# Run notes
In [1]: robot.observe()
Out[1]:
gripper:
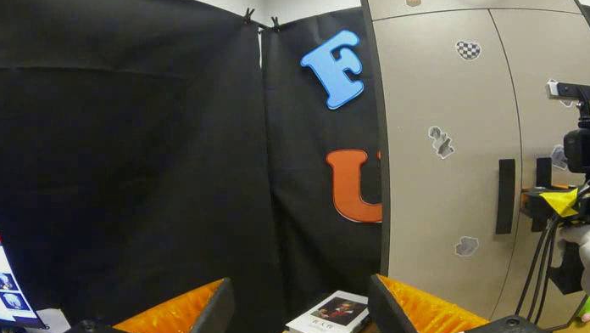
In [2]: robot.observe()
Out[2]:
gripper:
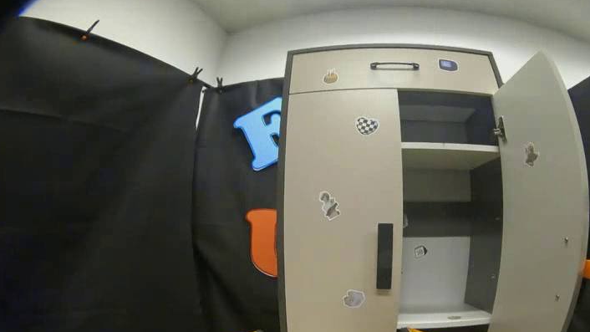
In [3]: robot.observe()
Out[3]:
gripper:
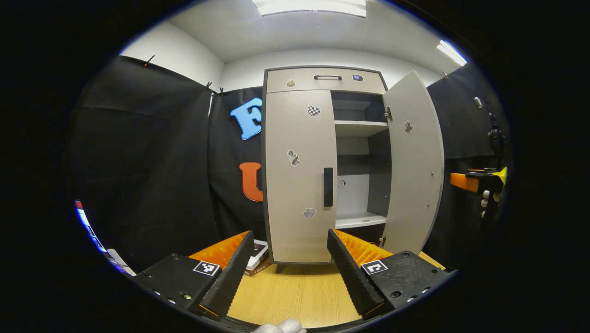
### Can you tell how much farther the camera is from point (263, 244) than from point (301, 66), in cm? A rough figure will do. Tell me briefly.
Depth-wise, point (263, 244) exceeds point (301, 66) by 31 cm.

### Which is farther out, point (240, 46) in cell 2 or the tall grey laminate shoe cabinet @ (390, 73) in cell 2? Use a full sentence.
Of point (240, 46) in cell 2 and the tall grey laminate shoe cabinet @ (390, 73) in cell 2, the one farther from the camera is point (240, 46) in cell 2.

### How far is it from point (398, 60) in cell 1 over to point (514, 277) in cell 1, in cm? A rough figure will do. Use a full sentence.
Taking depth into account, point (398, 60) in cell 1 and point (514, 277) in cell 1 are 54 cm apart.

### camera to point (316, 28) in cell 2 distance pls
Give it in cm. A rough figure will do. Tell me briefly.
The depth of point (316, 28) in cell 2 is 167 cm.

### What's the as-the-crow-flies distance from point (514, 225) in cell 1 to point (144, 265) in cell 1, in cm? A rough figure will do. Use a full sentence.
The distance from point (514, 225) in cell 1 to point (144, 265) in cell 1 is 97 cm.

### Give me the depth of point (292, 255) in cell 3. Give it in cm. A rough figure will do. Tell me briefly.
Point (292, 255) in cell 3 sits 52 cm from the camera.

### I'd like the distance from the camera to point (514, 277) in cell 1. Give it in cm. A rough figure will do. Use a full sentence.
In camera coordinates, point (514, 277) in cell 1 has a depth of 36 cm.

